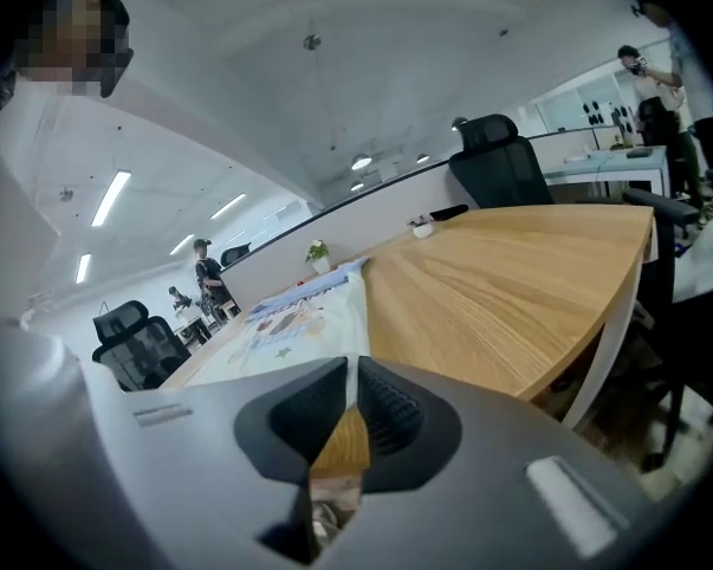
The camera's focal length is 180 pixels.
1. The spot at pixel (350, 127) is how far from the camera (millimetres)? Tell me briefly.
Roughly 3641 mm from the viewpoint.
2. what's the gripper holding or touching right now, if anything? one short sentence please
it's pinching the edge of a piece of light-colored printed fabric.
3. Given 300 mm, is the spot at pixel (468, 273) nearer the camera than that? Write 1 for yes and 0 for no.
1
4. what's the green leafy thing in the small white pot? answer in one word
plant
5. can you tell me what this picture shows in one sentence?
a wide-angle view from a gripper at a wooden table in an office, with printed fabric laid out, black office chairs around and a few people in the background.
